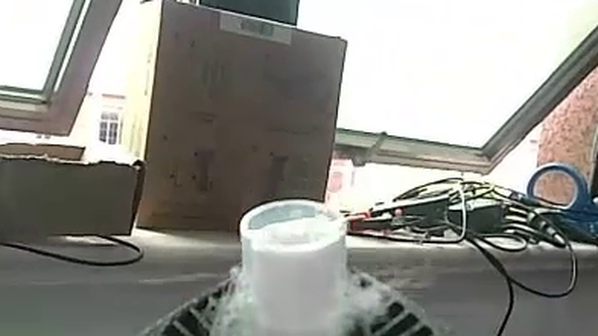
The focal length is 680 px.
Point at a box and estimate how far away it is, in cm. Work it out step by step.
Pixel: (233, 95)
Edge pixels: (125, 108), (334, 134)
Span in the image = sqrt((334 - 125)**2 + (134 - 108)**2) = 211 px
Physical span ~ 21.2 cm
Distance from the camera = focal length * physical span / span in the image = 680 * 21.2 / 211 = 68.3 cm
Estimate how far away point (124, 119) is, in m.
0.689
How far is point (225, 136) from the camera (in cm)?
65.4
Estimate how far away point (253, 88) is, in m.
0.665
